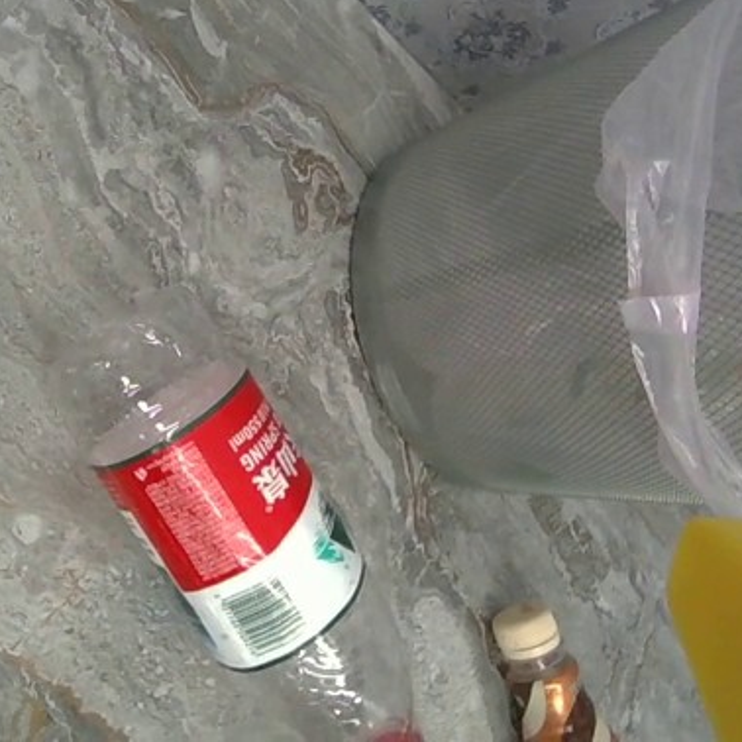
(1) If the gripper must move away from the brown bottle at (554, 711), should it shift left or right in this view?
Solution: left
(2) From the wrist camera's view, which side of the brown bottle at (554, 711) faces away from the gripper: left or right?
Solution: right
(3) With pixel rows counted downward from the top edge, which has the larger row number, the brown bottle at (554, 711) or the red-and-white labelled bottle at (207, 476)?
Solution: the brown bottle
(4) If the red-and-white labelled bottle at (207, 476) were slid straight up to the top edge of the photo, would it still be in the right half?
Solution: no
